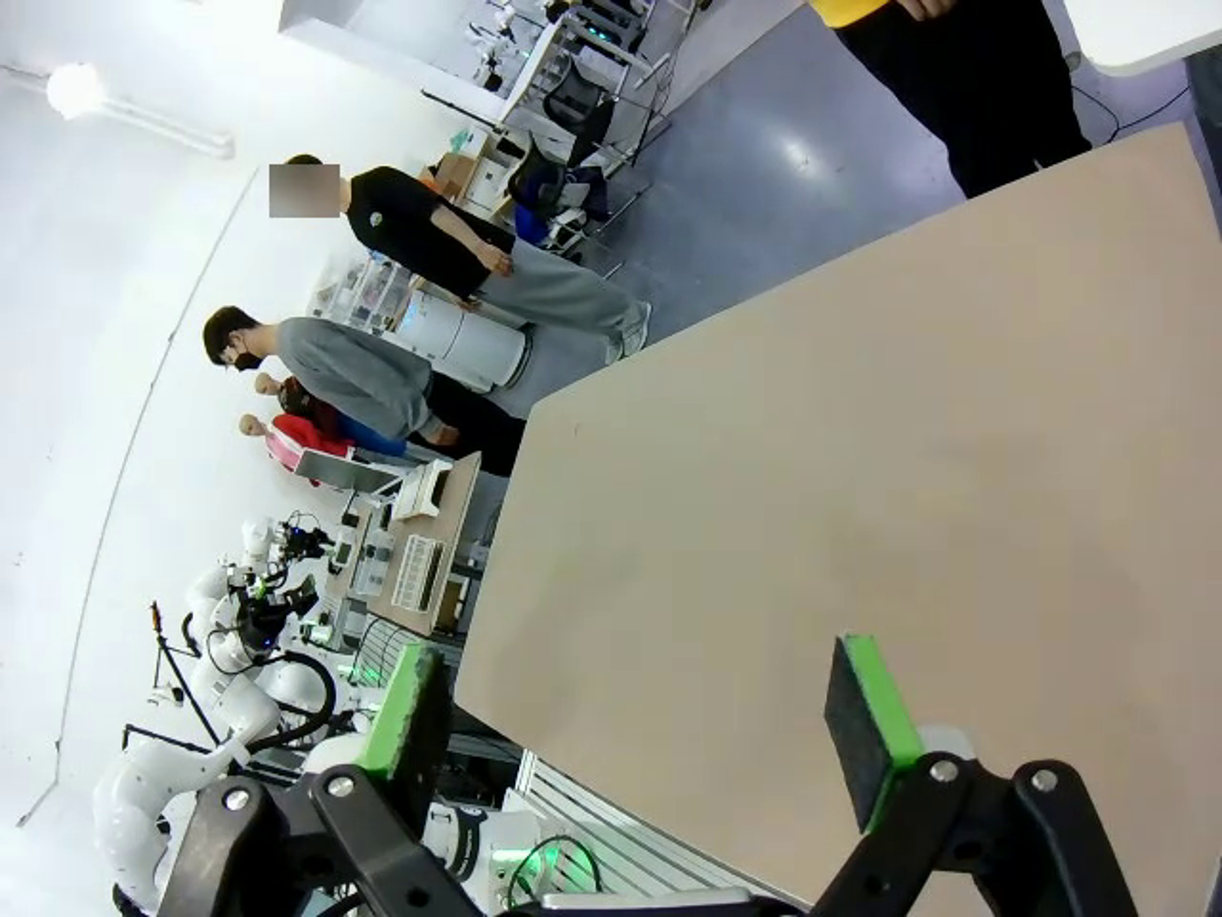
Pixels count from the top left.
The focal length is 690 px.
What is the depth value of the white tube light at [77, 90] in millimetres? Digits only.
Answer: 2868
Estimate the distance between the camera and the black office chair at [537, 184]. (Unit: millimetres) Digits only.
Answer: 3823
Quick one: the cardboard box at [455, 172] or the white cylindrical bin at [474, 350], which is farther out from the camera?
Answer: white cylindrical bin
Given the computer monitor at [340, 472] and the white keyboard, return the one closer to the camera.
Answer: white keyboard
